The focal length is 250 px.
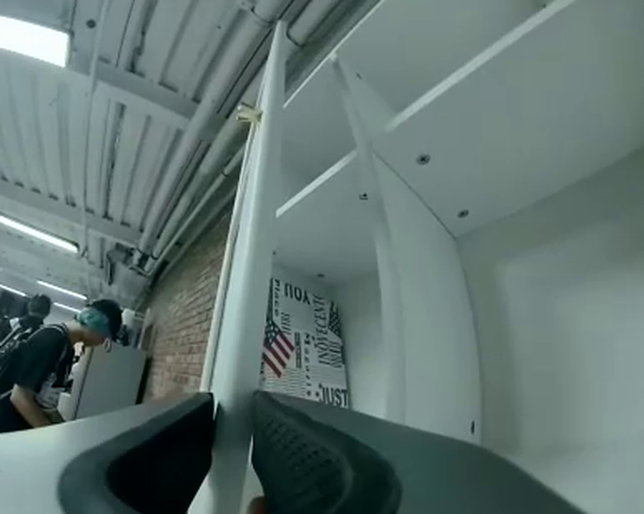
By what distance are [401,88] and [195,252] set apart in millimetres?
1861

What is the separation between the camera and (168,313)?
6.203 ft

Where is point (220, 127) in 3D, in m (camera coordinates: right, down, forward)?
(-0.530, -0.749, 1.257)

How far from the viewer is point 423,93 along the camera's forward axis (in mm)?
502

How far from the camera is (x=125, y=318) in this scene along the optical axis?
6.184 ft

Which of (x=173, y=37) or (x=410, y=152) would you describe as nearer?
(x=410, y=152)

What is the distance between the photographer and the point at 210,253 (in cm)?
155.4

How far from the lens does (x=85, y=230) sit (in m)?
2.031

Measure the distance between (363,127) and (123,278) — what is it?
12.816ft

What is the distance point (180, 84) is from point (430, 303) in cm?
175.5

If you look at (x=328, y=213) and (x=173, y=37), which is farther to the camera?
(x=173, y=37)

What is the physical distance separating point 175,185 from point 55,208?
1.997 metres

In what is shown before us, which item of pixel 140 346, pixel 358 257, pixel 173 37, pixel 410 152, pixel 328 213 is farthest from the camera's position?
pixel 140 346

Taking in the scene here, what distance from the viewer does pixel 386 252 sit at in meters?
0.205

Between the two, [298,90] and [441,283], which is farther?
[298,90]

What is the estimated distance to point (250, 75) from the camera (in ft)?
3.355

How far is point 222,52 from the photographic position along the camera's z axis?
1.119 m

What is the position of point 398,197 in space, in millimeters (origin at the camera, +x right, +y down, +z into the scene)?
(80, -61, 268)

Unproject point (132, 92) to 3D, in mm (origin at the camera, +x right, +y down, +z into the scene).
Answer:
(-1006, -994, 1025)

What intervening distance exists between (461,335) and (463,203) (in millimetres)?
174

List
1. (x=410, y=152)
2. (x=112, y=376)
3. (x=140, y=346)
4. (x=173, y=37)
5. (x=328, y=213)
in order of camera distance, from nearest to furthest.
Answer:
(x=410, y=152)
(x=328, y=213)
(x=173, y=37)
(x=112, y=376)
(x=140, y=346)

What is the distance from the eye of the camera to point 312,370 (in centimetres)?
39.3

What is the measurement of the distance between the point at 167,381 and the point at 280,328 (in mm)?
1495
